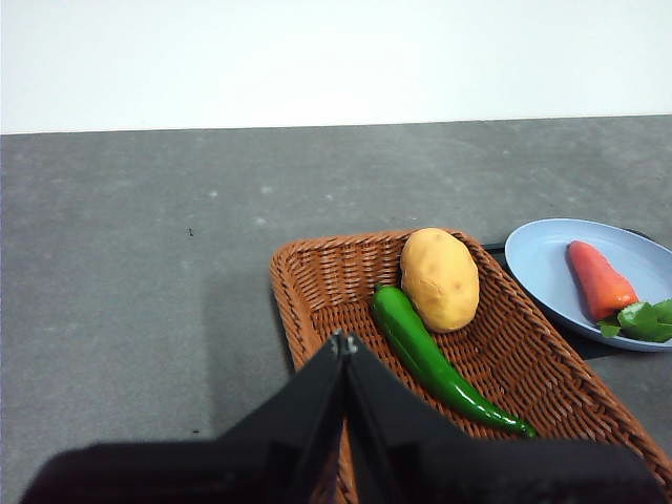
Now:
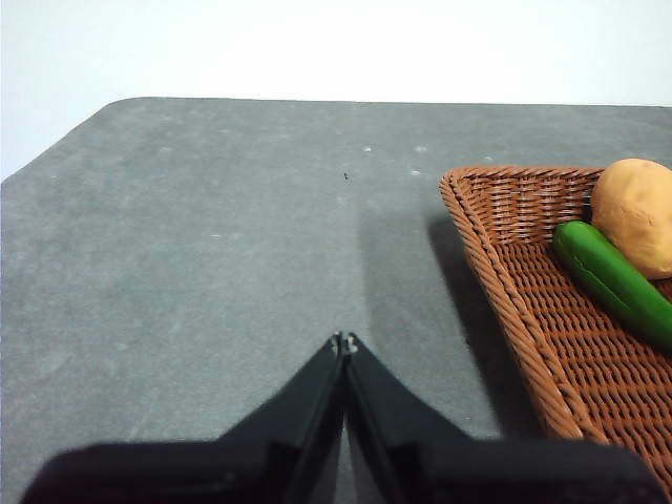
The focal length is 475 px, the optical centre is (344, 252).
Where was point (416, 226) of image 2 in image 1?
[258, 289]
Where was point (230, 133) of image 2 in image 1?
[63, 184]
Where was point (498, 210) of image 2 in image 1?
[327, 276]
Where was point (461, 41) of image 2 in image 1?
[299, 69]
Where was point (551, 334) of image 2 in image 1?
hidden
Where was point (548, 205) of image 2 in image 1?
[369, 267]
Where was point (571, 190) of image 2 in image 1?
[386, 253]
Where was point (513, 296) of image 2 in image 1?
hidden
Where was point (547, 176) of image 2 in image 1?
[365, 244]
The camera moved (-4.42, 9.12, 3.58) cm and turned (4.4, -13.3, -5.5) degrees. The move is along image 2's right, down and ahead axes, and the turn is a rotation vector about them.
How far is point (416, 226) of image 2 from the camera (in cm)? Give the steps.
In image 1: (258, 289)
Lens distortion: small
With the camera's turn undone = (258, 289) rotated by (-4.4, 13.3, 5.5) degrees = (364, 322)
Parallax in y = 322 - 226 = 96 px
Pixels from centre = 322 - 252 = 70 px
Depth = (focal length * move down - pixels from centre * move ahead) / parallax = (475 * 9.12 - 70 * 3.58) / 96 = (4332 - 250.6) / 96 = 4081.4 / 96 = 42.5 cm
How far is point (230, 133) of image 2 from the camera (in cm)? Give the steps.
In image 1: (63, 184)
Lens distortion: small
With the camera's turn undone = (63, 184) rotated by (-4.4, 13.3, 5.5) degrees = (203, 207)
Parallax in y = 207 - 133 = 74 px
Pixels from centre = 207 - 252 = -45 px
Depth = (focal length * move down - pixels from centre * move ahead) / parallax = (475 * 9.12 - (-45) * 3.58) / 74 = (4332 - (-161.1)) / 74 = 4493.1 / 74 = 60.7 cm
